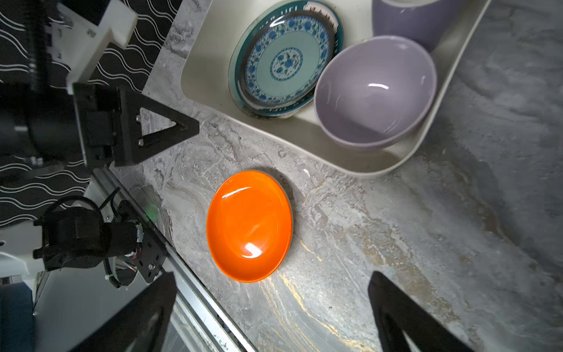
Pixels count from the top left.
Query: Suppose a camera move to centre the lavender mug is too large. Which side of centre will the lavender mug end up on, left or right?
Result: Left
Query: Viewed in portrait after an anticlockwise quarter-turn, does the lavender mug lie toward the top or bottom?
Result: Top
